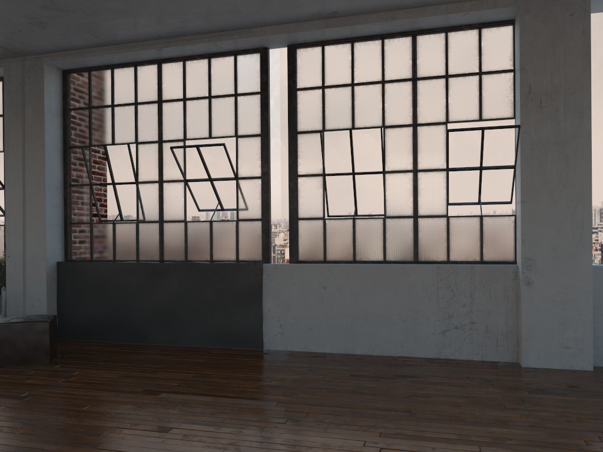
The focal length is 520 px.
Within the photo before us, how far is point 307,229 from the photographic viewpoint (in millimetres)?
5432

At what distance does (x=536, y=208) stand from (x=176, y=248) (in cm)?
369

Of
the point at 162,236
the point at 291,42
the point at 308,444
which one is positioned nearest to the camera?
the point at 308,444

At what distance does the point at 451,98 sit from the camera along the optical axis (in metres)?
5.04

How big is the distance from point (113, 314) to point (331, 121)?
3212 mm

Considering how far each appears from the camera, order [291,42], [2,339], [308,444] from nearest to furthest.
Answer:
[308,444] → [2,339] → [291,42]

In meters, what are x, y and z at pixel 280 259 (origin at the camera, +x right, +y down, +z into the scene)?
(-1.36, 1.25, 33.89)

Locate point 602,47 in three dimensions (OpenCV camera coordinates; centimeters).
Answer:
(1121, -720, 1943)

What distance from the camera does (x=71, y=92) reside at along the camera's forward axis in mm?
6189

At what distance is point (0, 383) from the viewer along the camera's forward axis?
4210 mm

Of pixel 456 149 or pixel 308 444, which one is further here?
pixel 456 149

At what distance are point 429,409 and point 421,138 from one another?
2.71 meters

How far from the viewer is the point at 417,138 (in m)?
5.11

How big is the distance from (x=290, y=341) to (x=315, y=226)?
1200mm

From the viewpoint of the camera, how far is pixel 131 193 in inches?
238

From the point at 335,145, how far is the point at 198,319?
91.9 inches

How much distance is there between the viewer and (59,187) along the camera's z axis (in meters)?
6.13

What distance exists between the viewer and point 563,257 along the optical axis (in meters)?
4.49

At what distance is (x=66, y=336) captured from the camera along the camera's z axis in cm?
603

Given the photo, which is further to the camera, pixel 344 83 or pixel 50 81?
pixel 50 81

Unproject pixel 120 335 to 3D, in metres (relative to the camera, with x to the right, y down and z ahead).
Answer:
(-2.03, 1.07, 5.84)

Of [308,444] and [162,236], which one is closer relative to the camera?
[308,444]

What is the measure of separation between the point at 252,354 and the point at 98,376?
4.84ft
